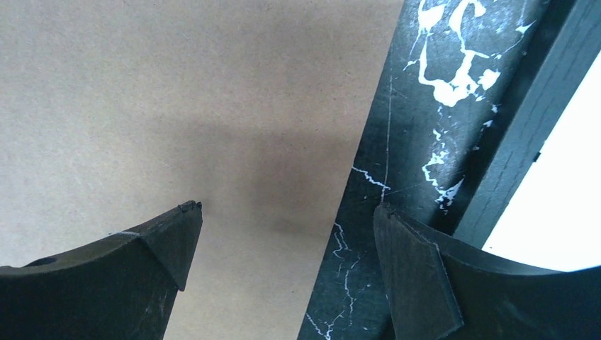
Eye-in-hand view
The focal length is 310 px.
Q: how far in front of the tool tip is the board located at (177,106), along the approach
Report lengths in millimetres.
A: 38 millimetres
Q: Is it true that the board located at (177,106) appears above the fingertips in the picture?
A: yes
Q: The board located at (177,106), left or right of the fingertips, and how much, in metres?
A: 0.05 metres to the left
